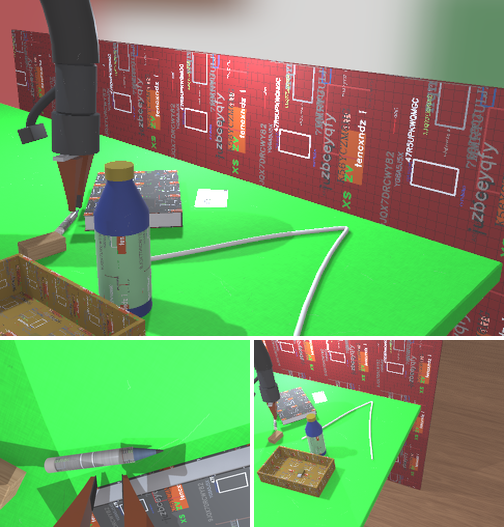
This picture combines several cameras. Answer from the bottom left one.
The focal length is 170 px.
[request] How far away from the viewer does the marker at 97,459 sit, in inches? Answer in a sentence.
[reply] The camera is separated from the marker at 97,459 by 4.7in.
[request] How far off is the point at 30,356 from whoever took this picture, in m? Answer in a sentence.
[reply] The distance between the lens and the point at 30,356 is 0.111m.
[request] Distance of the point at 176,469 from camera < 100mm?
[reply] no
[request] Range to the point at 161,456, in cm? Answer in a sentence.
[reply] Along the camera's viewing axis, the point at 161,456 is 12.8cm out.
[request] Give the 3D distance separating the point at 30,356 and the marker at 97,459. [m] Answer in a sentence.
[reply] Measured in 3D, the distance from the point at 30,356 to the marker at 97,459 is 0.083m.
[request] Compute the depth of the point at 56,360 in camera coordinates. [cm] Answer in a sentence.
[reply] From the viewpoint of this photo, the point at 56,360 is 11.1cm away.
